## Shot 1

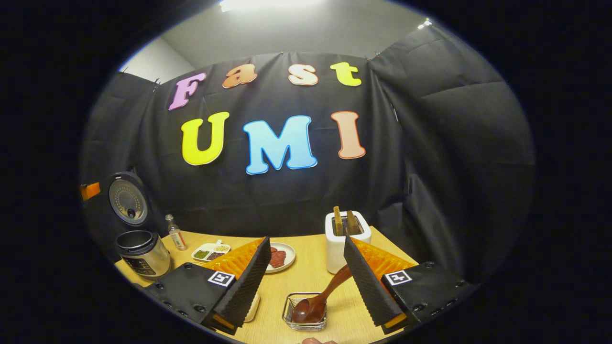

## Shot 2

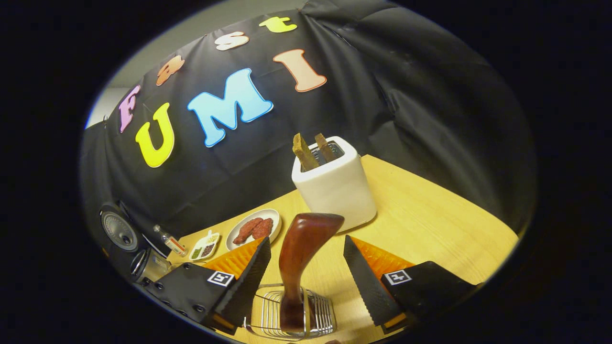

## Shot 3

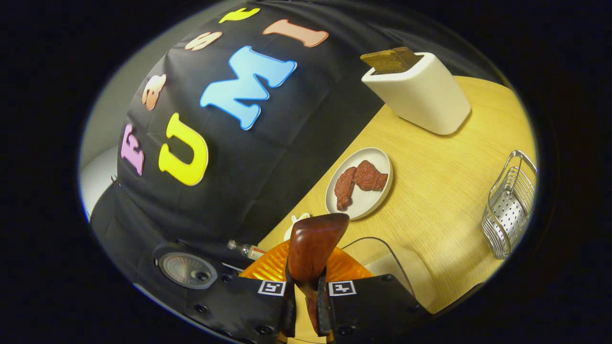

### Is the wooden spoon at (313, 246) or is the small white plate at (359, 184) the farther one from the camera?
small white plate

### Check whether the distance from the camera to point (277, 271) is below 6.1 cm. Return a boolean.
False

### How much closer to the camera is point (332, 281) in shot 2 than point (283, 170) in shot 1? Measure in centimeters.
54.0

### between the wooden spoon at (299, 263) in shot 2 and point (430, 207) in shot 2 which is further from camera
point (430, 207) in shot 2

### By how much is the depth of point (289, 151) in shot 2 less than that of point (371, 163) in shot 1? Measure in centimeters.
16.6

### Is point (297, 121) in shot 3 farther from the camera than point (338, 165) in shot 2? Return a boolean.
True

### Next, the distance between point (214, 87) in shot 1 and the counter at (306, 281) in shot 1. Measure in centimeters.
116.9

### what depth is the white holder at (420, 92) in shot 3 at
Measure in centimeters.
14.7

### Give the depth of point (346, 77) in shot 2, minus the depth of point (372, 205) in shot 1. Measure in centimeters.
-24.4

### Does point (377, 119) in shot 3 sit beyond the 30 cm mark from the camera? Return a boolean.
True

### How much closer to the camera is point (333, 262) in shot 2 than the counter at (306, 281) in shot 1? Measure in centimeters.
10.5

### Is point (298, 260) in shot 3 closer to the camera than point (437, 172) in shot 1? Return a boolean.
True

